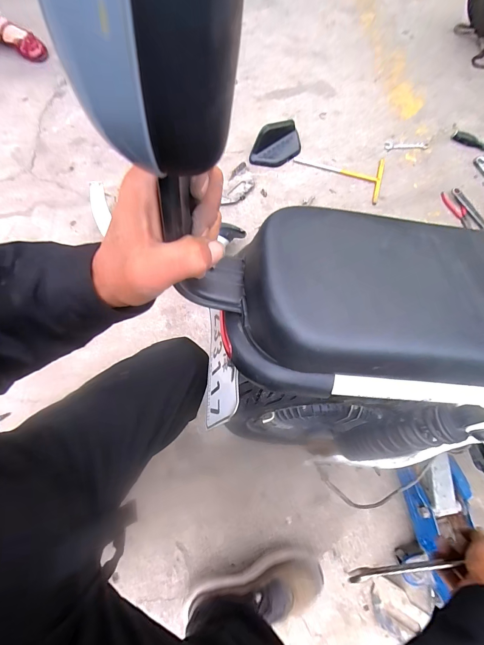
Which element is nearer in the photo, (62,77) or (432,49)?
(62,77)

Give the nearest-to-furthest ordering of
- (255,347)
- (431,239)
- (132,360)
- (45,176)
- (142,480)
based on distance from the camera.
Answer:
1. (255,347)
2. (431,239)
3. (132,360)
4. (142,480)
5. (45,176)

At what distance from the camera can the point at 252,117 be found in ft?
3.44

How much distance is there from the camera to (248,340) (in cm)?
24.3

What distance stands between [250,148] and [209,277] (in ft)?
3.13

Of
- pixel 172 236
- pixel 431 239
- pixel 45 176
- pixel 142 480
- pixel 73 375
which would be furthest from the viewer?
pixel 45 176

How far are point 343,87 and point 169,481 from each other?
1.40 m

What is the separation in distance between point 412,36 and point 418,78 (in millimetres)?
309

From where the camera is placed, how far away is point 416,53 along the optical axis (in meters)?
1.20

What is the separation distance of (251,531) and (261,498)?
69mm

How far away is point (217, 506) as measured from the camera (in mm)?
696

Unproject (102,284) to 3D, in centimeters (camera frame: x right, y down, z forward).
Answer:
(-9.9, -2.7, 21.3)

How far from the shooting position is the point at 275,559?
62.6 centimetres

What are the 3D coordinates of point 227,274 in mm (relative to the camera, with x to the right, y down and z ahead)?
(-12, -40, 253)

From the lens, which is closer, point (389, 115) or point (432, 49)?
point (389, 115)

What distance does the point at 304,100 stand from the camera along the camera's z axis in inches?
43.18

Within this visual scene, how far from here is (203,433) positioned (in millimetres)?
742

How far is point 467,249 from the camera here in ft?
0.86

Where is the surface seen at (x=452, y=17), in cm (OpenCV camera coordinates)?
(92.1, -133.4, 131.5)

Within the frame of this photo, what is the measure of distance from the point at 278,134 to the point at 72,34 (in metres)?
1.08

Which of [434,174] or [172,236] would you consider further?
[434,174]

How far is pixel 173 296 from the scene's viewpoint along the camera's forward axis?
2.708 feet

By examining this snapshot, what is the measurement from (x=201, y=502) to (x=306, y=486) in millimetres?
246
